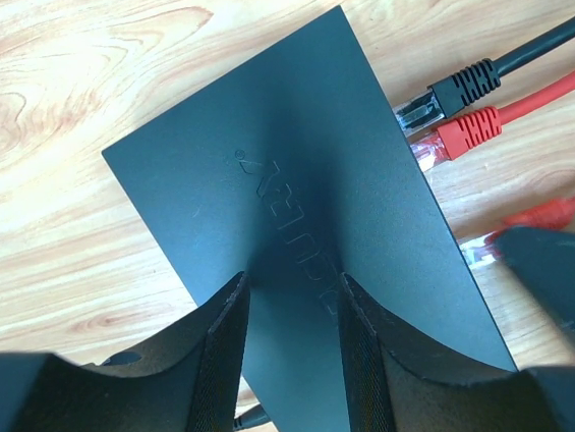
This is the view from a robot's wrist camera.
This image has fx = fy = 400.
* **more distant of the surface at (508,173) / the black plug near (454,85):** the surface at (508,173)
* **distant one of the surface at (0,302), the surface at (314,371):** the surface at (0,302)
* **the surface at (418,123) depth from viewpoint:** 14 cm
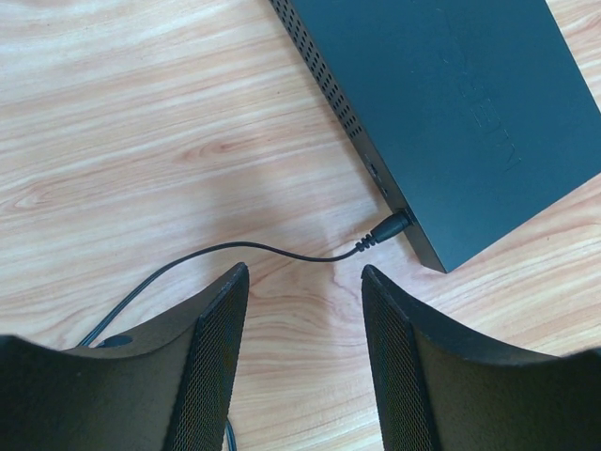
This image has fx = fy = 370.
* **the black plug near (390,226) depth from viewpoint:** 16 cm
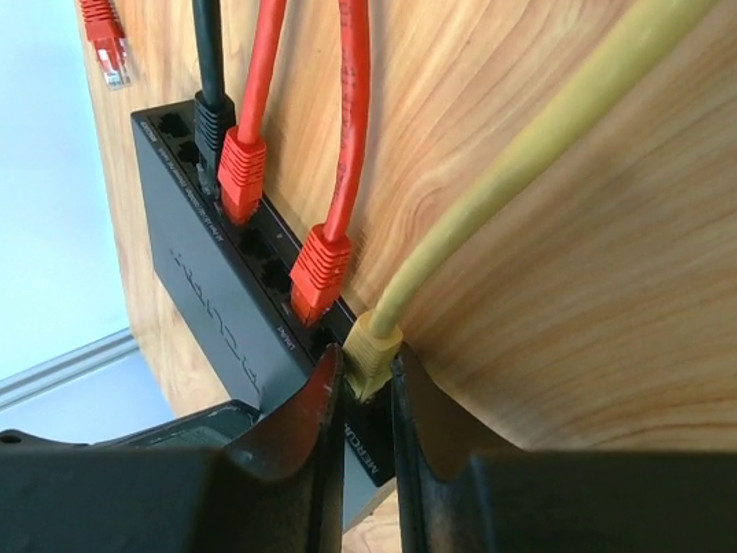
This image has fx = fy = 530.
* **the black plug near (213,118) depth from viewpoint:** 16 cm
